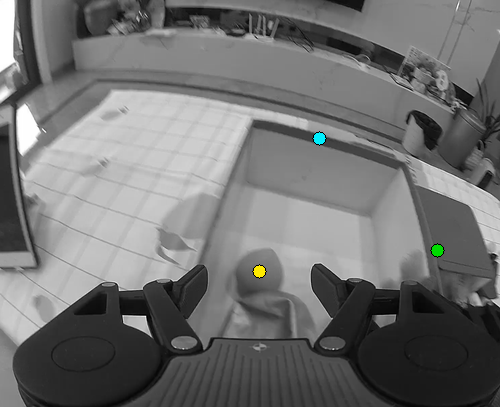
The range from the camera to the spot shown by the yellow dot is 0.241 m.
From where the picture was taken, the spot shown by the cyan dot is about 0.293 m away.
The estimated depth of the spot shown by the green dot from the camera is 0.196 m.
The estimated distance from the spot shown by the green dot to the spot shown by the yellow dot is 0.182 m.
